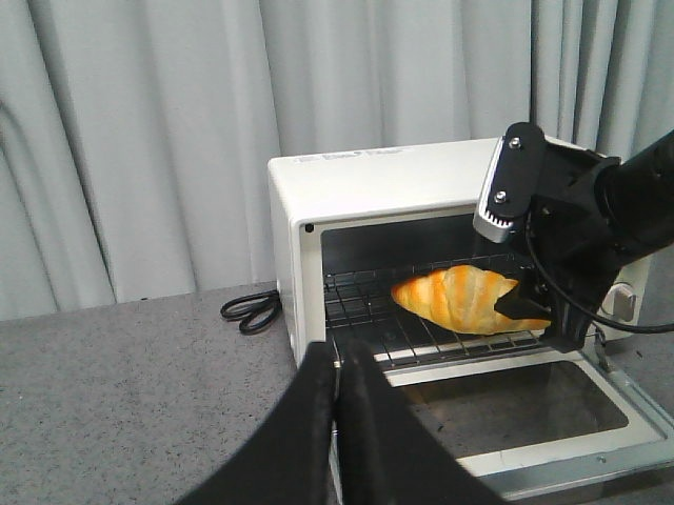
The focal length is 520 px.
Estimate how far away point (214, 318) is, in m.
0.661
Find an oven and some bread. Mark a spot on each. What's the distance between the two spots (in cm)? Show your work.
Oven: pixel (539, 420), depth ≈ 47.7 cm
Bread: pixel (455, 297), depth ≈ 46.7 cm
Offset in the image plane ≈ 13.7 cm
Depth offset = 47.7 - 46.7 = 1.0 cm
Total distance = sqrt(offset in the image plane^2 + depth offset^2) = sqrt(13.7^2 + 1.0^2) = 13.7 cm
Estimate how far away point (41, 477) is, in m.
0.441
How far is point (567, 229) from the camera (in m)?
0.321
